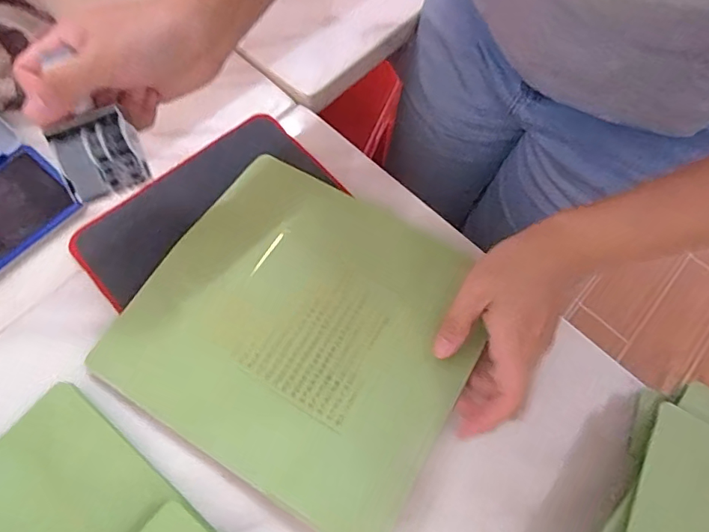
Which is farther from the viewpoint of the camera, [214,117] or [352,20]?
[352,20]

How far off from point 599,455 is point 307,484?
21.4 centimetres

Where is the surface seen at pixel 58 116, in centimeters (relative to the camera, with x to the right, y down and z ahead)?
(-17.3, -8.7, 26.8)

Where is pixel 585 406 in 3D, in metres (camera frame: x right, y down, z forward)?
(0.180, 0.111, 0.390)

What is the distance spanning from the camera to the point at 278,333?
34.7 cm

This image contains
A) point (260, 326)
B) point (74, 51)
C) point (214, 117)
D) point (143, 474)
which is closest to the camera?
point (74, 51)

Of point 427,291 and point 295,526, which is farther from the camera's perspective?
point 427,291

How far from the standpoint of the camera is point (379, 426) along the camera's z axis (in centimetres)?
32.7

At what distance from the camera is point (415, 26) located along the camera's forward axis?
52.7cm

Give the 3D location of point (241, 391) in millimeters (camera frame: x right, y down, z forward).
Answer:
(-81, 90, 333)

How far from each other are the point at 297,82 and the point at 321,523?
1.215ft

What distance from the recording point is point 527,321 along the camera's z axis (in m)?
0.32

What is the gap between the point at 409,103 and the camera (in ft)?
1.90

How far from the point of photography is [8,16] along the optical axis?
394 mm

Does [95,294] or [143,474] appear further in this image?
[95,294]

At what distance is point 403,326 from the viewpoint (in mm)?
357

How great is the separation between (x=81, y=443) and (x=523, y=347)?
30.0 centimetres

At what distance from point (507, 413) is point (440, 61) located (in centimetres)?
37.3

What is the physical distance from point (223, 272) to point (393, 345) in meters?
0.14

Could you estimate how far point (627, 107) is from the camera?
396 millimetres

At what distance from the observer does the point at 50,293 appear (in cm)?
35.1

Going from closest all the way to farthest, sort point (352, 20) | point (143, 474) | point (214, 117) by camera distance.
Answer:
point (143, 474) < point (214, 117) < point (352, 20)

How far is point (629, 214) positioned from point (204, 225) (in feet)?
0.98
